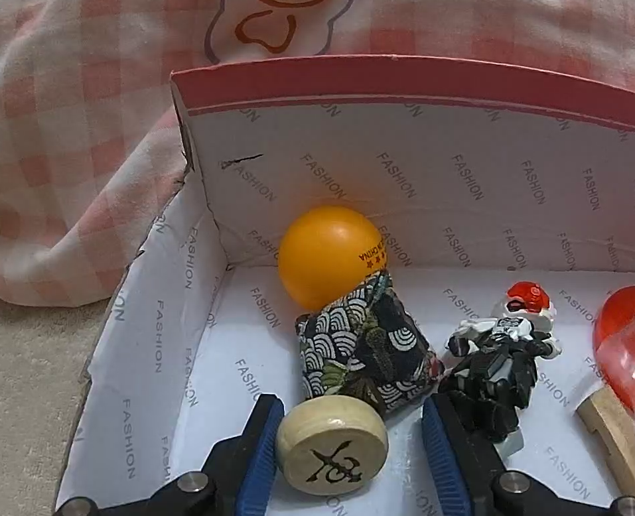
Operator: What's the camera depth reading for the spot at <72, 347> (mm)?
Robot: 157
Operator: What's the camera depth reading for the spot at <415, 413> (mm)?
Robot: 122
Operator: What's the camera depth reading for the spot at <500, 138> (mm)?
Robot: 126
